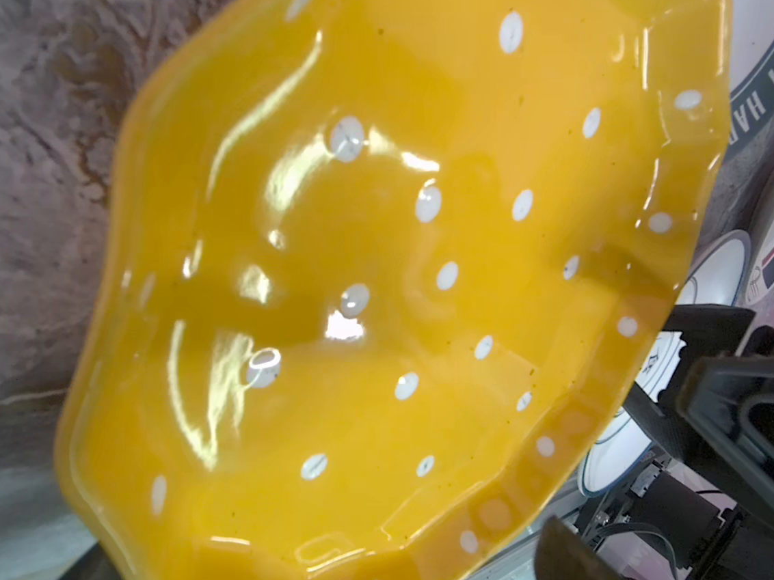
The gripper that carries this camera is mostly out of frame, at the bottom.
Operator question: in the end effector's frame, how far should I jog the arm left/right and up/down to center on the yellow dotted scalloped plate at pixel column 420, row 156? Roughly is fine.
2 cm to the right and 6 cm up.

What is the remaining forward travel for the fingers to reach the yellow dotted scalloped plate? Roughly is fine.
5 cm.

